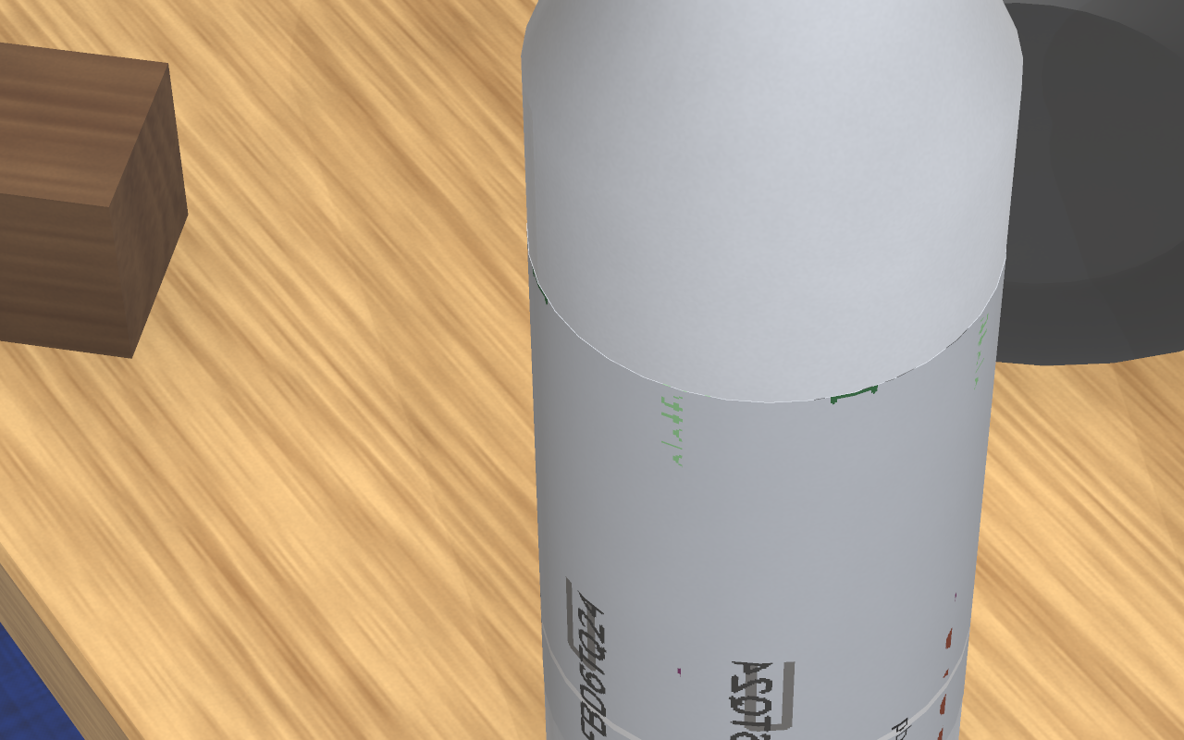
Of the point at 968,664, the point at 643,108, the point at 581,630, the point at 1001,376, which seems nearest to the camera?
the point at 643,108

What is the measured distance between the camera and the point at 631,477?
574mm

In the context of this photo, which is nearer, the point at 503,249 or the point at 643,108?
the point at 643,108

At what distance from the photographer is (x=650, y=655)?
60.3cm

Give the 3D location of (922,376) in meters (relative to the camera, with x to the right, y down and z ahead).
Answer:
(0.051, 0.001, 0.558)

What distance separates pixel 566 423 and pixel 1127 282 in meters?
0.22

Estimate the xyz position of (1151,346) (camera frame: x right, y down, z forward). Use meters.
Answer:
(0.114, -0.005, 0.744)

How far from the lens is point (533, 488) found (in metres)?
0.74

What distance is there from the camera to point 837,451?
561 mm

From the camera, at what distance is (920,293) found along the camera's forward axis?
0.54 m

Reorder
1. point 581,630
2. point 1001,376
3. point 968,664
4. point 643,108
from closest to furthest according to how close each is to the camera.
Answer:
point 643,108 < point 581,630 < point 968,664 < point 1001,376

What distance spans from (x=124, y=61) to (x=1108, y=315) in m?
0.21

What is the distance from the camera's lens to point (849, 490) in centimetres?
56.8

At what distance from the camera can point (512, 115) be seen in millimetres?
818

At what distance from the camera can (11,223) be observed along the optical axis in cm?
74.4

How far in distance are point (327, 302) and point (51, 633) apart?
10.2 cm

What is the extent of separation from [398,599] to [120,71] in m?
0.13

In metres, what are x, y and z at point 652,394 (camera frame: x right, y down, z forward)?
(0.009, 0.004, 0.557)

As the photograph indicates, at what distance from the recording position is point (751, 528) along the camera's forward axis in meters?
0.57

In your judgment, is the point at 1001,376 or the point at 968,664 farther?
the point at 1001,376

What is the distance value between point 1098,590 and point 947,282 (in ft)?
0.61

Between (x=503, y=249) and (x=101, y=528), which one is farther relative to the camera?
(x=503, y=249)

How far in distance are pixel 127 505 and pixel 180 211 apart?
8.1 centimetres
